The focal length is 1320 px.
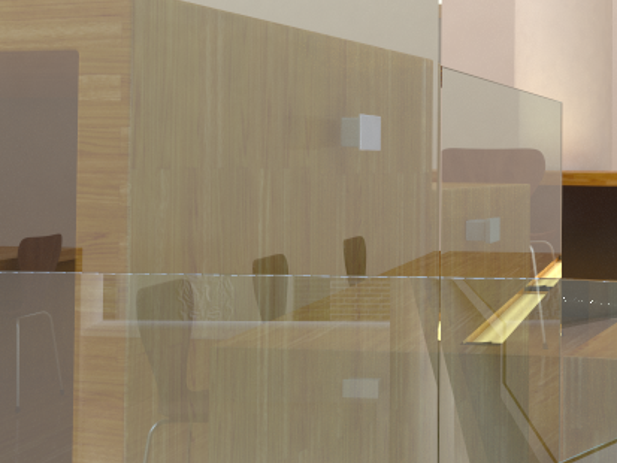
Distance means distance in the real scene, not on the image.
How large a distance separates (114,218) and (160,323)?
11cm

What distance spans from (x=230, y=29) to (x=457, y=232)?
86 cm

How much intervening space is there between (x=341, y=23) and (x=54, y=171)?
58 cm

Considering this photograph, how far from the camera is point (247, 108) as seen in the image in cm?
111

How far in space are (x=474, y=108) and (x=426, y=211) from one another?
1.04 ft

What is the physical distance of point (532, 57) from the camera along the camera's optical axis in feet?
18.2

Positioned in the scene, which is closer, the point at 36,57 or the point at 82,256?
the point at 36,57

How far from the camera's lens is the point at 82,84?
2.78 feet

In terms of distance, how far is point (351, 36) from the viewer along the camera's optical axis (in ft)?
4.52

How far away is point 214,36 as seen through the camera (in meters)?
1.04

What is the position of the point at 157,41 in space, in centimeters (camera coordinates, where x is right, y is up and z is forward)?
(-11, 13, 94)

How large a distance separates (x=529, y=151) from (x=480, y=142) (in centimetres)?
43

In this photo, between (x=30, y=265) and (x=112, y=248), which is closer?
(x=30, y=265)

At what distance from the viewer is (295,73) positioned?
3.99ft

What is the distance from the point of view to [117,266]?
35.4 inches

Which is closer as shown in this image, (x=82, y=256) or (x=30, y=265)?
(x=30, y=265)

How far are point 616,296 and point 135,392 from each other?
1951 millimetres

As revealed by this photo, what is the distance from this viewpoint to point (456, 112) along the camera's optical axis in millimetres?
1844

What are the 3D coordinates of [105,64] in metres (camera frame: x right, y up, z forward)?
(-0.13, 0.11, 0.87)

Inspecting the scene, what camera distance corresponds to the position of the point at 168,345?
98cm

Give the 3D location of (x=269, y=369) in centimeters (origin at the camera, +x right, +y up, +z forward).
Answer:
(-3, -12, 118)
